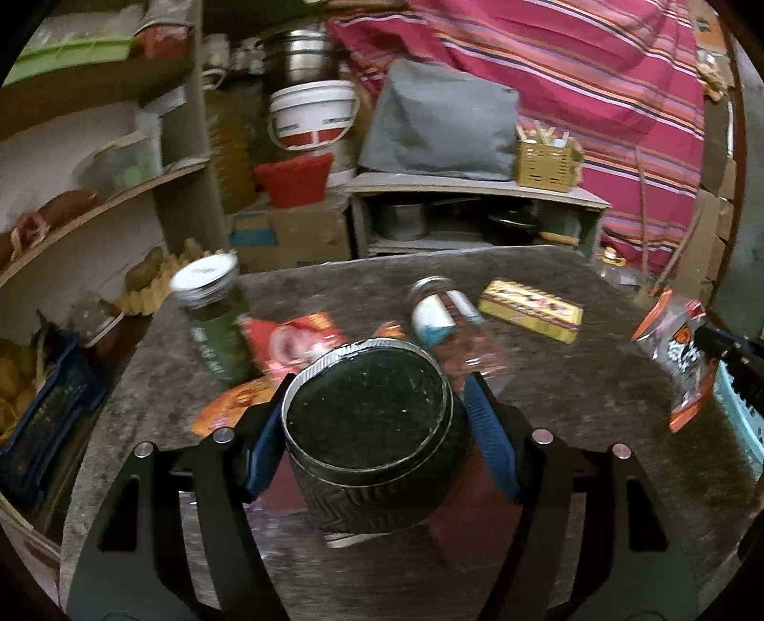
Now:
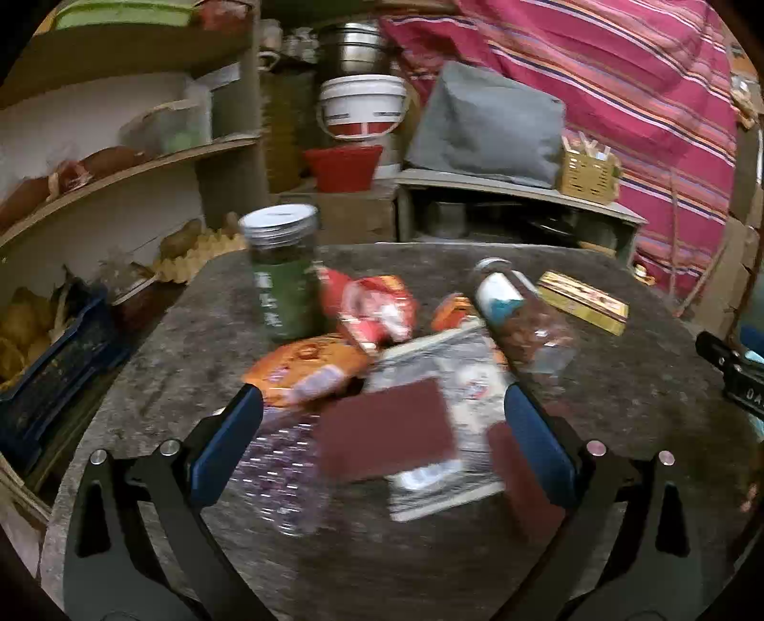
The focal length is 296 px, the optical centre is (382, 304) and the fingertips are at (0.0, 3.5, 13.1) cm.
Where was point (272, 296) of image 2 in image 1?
[209, 347]
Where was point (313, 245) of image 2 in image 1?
[240, 295]
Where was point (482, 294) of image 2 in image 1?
[417, 319]
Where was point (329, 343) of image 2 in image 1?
[262, 388]
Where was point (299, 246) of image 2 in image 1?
[223, 303]
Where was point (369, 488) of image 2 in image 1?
[305, 519]
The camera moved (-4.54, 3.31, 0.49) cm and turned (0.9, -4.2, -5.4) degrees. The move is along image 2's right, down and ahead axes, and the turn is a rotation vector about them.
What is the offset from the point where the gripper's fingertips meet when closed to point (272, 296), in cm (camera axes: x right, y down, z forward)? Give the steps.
Same point in image 1: (209, 347)
Lens distortion: too large to triangulate
Estimated depth ≈ 22.2 cm
Right of the camera ≈ -8.6 cm
Down from the camera ≈ -0.6 cm
Offset = (right, down, depth) - fingertips = (-8.6, -0.6, 22.2) - (0.0, 3.5, 13.1) = (-8.6, -4.1, 9.1) cm
Would the fingertips close on that exact spot? no
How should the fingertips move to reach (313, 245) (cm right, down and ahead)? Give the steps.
Same point in image 1: (240, 295)
Lens distortion: too large to triangulate
Estimated depth ≈ 22.6 cm
Right of the camera ≈ -5.4 cm
Down from the camera ≈ -4.6 cm
Offset = (right, down, depth) - fingertips = (-5.4, -4.6, 22.6) - (0.0, 3.5, 13.1) = (-5.4, -8.1, 9.5) cm
Would the fingertips close on that exact spot? no
